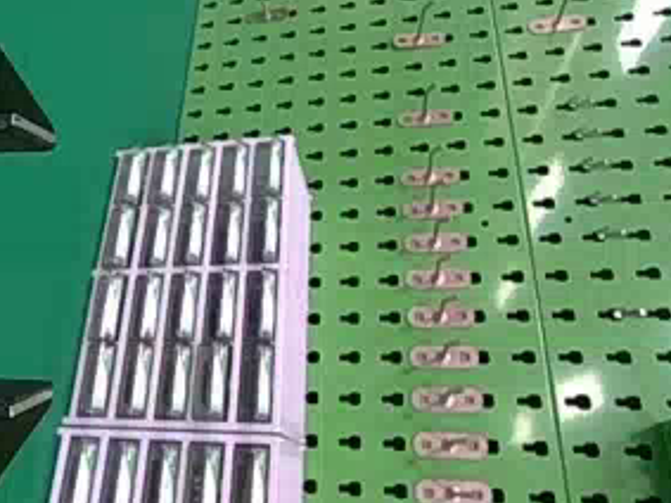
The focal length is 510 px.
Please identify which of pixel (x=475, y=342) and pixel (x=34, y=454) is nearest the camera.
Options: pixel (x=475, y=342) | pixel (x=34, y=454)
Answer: pixel (x=34, y=454)
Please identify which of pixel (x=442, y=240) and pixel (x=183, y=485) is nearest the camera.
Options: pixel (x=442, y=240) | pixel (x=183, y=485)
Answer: pixel (x=183, y=485)
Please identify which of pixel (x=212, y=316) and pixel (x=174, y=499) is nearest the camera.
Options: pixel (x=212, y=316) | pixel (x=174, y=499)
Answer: pixel (x=174, y=499)
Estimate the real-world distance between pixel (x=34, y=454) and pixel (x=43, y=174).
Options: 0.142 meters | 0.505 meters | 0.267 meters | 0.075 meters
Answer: 0.267 meters
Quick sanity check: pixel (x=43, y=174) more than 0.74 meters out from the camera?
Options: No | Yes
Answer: No
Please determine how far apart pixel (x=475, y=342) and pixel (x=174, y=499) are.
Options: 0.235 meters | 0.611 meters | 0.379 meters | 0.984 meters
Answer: 0.379 meters
